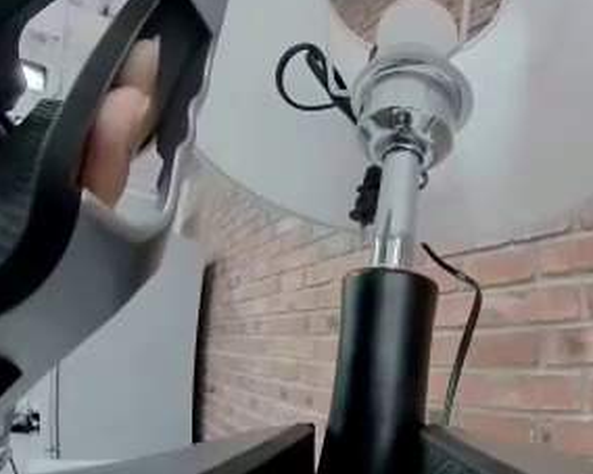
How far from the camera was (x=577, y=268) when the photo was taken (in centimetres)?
29.5

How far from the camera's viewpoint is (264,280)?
98.0 cm

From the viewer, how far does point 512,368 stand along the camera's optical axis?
33.1 cm

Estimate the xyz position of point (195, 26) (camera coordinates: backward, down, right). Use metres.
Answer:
(-0.084, -0.060, -0.031)

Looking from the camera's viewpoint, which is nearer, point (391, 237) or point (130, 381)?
point (391, 237)

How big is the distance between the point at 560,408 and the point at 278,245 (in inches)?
31.73

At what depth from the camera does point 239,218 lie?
1.29 m

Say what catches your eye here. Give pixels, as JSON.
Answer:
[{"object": "chrome socket", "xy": [406, 117]}, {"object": "bulb", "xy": [414, 28]}]

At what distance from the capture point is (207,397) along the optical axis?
1.19 metres

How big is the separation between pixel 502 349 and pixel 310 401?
0.46m

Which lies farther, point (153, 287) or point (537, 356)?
point (153, 287)

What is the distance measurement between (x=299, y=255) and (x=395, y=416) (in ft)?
2.48

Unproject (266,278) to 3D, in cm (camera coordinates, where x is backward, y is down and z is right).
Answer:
(-97.6, 12.7, -9.5)

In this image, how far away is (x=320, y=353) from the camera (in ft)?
2.22

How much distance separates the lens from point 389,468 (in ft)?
0.26

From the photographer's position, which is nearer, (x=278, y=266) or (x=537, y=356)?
(x=537, y=356)

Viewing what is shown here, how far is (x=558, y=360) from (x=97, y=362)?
1.27m

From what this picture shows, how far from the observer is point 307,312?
751 mm
